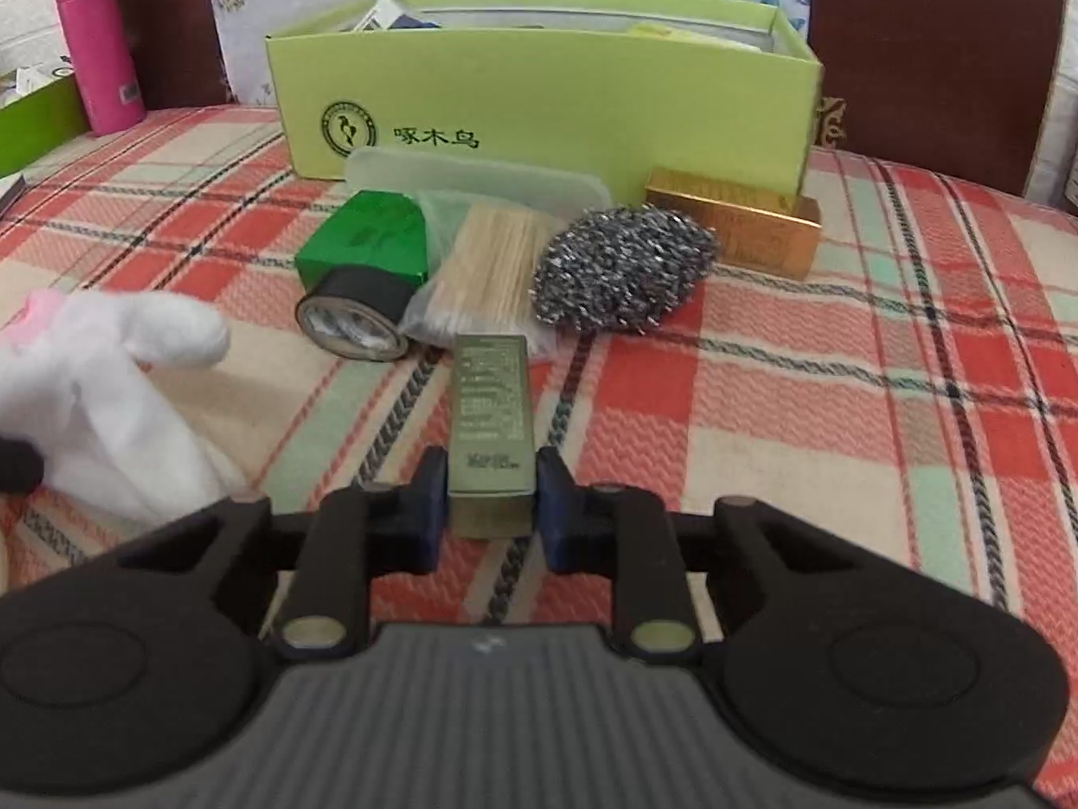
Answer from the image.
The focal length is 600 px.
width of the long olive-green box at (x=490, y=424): 20mm
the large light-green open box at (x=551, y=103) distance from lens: 260mm
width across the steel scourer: 46mm
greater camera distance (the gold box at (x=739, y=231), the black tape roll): the gold box
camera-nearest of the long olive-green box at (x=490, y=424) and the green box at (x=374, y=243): the long olive-green box
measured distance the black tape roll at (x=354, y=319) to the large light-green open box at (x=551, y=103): 135mm
